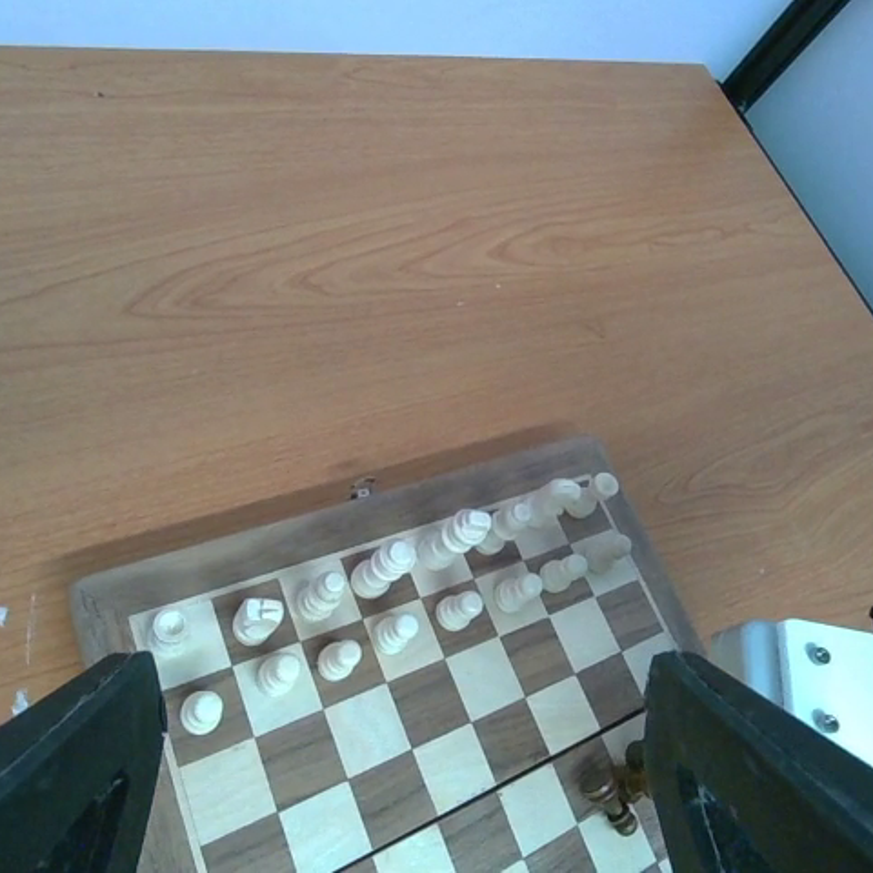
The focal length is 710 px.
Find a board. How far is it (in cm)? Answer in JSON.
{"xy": [322, 777], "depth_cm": 28.9}
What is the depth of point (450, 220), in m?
0.486
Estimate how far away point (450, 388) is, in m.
0.425
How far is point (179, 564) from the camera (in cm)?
30.7
